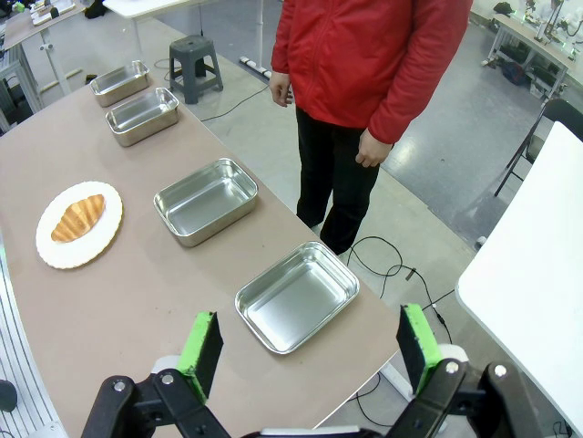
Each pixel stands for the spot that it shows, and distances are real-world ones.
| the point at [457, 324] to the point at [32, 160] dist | 187 centimetres |
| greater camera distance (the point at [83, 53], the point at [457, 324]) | the point at [83, 53] |
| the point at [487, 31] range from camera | 420 centimetres |
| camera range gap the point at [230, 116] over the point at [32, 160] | 152 centimetres |
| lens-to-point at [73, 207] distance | 59 centimetres |
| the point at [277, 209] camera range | 67 centimetres |
